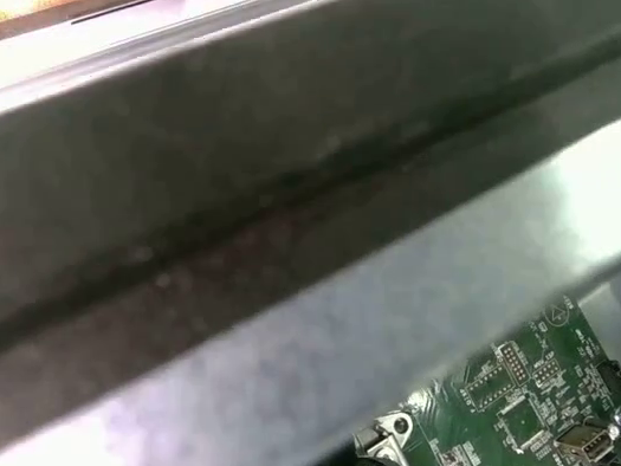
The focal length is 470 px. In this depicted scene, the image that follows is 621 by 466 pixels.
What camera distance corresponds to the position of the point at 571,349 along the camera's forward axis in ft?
0.643

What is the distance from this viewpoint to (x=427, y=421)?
0.568ft

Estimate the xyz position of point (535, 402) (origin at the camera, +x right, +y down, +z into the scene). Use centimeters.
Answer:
(9.0, 6.8, 18.6)

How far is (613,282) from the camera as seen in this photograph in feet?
0.743

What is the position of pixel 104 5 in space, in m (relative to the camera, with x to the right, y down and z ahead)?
(-0.088, -0.097, 0.199)

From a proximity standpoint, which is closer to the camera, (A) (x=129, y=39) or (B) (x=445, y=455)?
(B) (x=445, y=455)

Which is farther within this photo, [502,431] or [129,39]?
[129,39]

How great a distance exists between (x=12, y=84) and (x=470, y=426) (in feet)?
0.735

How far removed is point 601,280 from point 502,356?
0.074 m

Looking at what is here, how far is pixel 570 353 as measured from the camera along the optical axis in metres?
0.196

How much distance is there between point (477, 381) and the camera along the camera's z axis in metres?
0.182

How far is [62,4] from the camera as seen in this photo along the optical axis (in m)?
0.190

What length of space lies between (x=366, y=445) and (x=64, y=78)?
18.5 centimetres

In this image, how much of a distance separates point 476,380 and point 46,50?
0.218 m

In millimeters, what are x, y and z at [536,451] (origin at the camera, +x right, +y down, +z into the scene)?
(88, 85, 181)

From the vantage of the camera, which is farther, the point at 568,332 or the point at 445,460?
the point at 568,332

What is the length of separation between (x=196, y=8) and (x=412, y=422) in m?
0.197

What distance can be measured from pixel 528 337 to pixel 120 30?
8.47 inches

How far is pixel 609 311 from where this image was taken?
222mm

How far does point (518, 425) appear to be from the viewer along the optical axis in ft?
0.597

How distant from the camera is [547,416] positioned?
186 millimetres
